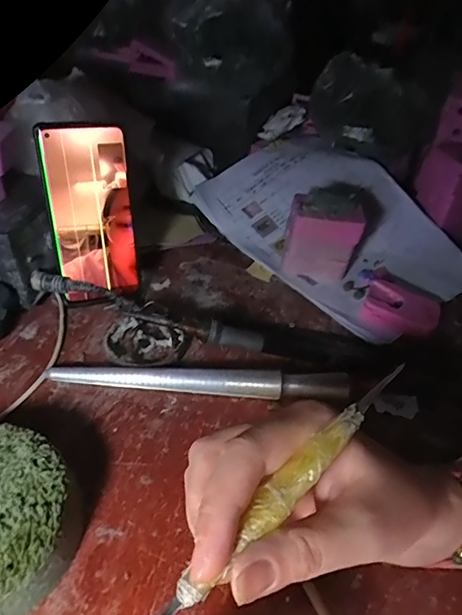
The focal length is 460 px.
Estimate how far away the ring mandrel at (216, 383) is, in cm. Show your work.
Edges: (48, 379), (350, 387)
Real size parallel to the image plane ≈ 24.2 cm
Size in pixels = √((350 − 48)² + (387 − 379)²) = 302 px
Distance = focal length × real size ÷ size in pixels = 460 × 24.2 ÷ 302 = 36.9 cm
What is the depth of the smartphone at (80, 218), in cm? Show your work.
Edges: (83, 123), (100, 287)
Real size parallel to the image plane ≈ 14.7 cm
Size in pixels = √((100 − 83)² + (287 − 123)²) = 165 px
Distance = focal length × real size ÷ size in pixels = 460 × 14.7 ÷ 165 = 41.0 cm
